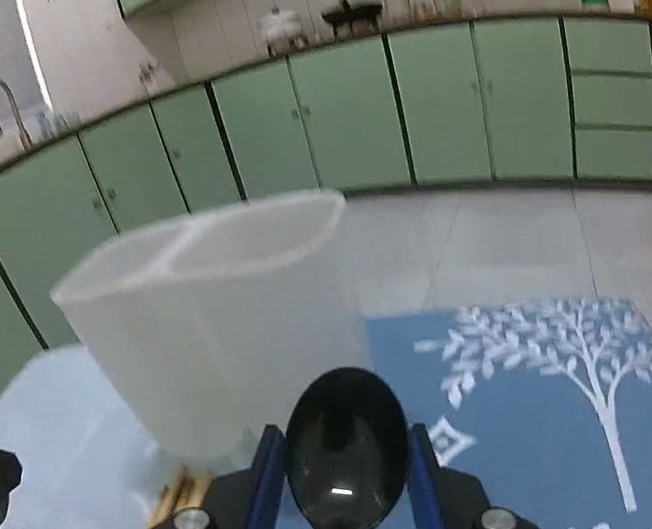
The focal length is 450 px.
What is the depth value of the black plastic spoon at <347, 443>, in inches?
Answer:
4.3 in from the camera.
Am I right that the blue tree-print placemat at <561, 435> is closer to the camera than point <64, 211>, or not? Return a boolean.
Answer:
True
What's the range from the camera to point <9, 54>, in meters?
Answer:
Around 1.585 m.
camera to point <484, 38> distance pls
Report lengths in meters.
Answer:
It's about 1.548 m away.
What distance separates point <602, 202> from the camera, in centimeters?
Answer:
Close to 154.4 cm.
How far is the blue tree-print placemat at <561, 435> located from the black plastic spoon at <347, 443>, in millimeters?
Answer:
They're about 144 mm apart.
